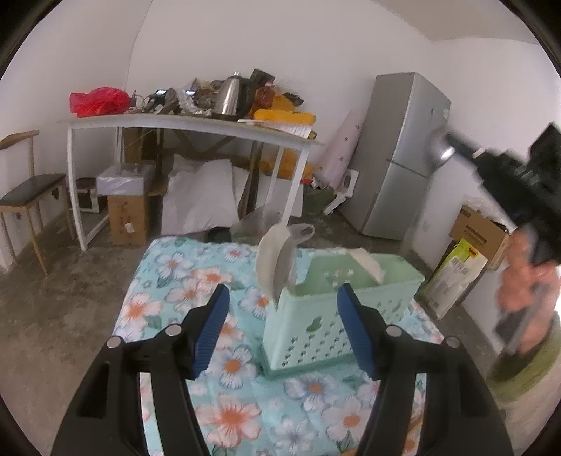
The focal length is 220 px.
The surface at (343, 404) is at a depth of 19 cm.
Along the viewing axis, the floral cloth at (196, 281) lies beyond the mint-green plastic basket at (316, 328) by 13 cm.
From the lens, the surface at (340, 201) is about 206 cm away.
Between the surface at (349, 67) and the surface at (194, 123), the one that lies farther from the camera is the surface at (349, 67).
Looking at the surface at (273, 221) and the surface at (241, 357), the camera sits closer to the surface at (241, 357).
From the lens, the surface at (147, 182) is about 94 cm away.
